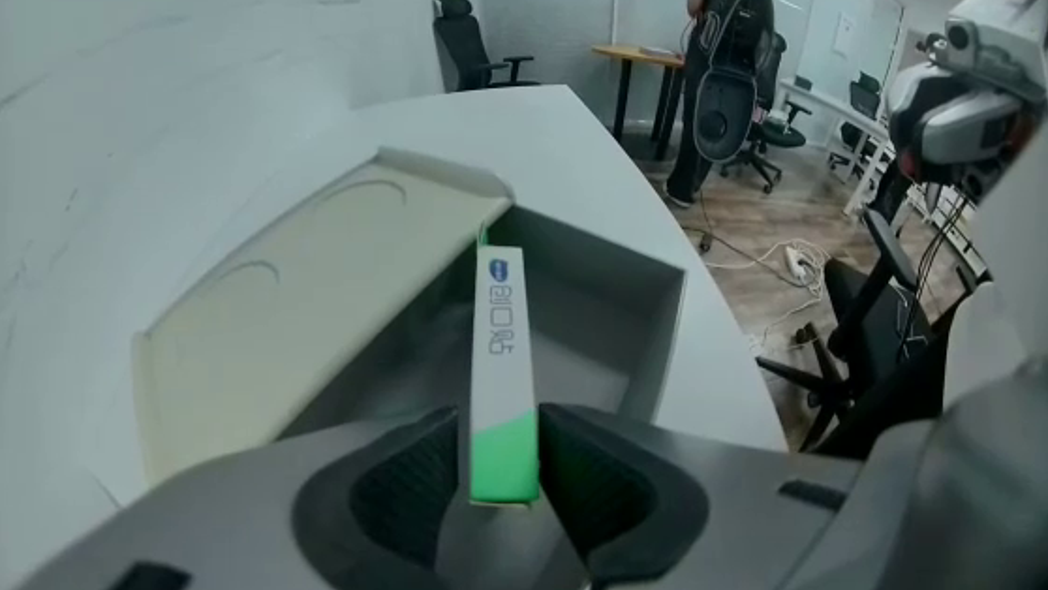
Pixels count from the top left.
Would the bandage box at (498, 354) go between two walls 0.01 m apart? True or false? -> False.
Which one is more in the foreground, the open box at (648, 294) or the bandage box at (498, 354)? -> The bandage box is closer.
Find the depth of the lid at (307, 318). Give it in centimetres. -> Close to 11 cm.
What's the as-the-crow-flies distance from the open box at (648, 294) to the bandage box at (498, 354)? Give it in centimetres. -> They're about 10 cm apart.
